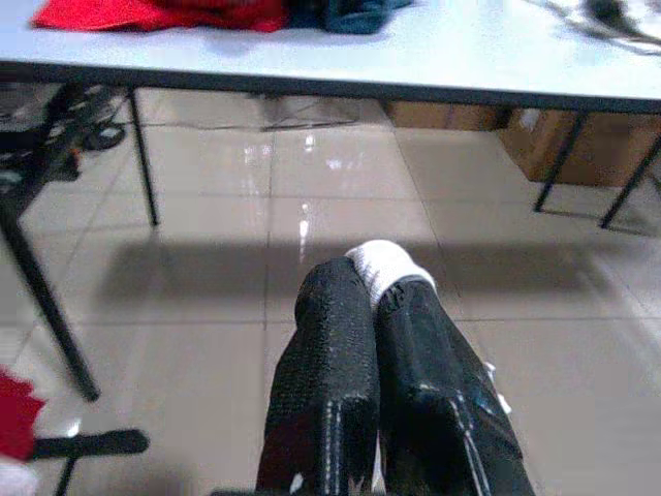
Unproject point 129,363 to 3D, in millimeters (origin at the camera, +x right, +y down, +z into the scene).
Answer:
(-451, 253, 920)

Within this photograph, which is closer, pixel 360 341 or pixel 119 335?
pixel 360 341

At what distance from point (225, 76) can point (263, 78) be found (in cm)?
3.9

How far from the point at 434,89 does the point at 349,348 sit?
0.440 meters

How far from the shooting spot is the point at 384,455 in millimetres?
66

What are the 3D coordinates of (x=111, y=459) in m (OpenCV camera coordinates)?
(-0.424, 0.400, 0.792)

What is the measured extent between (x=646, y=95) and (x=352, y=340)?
588mm

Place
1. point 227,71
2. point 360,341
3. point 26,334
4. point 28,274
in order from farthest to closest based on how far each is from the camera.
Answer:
point 26,334 > point 28,274 > point 227,71 > point 360,341

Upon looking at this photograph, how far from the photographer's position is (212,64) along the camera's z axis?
1.439 feet

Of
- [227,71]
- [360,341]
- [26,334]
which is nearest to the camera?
[360,341]

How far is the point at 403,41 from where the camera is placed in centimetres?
55.9

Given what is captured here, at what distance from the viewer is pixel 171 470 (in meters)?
0.789

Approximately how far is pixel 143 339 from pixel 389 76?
81.5cm

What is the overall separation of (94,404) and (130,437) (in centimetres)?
12.4

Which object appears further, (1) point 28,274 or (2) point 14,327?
(2) point 14,327

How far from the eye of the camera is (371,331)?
0.227ft

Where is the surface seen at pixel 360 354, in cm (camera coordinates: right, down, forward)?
(0.4, 1.6, 6.2)

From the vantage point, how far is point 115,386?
882mm

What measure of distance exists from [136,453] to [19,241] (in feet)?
1.490

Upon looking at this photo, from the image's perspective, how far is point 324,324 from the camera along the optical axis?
66 mm

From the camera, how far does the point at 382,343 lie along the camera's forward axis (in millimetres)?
69

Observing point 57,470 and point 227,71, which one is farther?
point 57,470

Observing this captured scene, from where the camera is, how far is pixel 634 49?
64.0 centimetres
